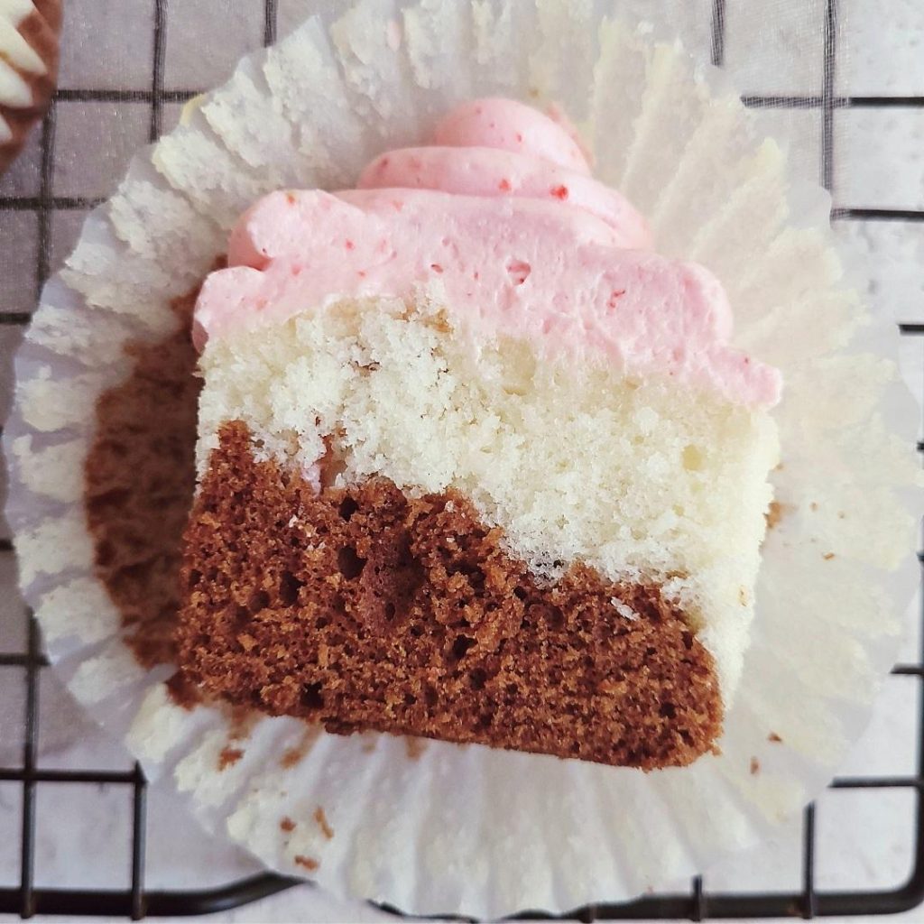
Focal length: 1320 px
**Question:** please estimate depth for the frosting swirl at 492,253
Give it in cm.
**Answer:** approximately 13.5 cm

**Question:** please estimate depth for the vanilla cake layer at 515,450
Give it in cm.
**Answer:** approximately 13.6 cm

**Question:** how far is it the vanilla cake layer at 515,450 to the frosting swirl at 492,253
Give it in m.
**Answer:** approximately 0.020 m

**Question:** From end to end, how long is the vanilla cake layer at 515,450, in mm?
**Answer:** approximately 60 mm

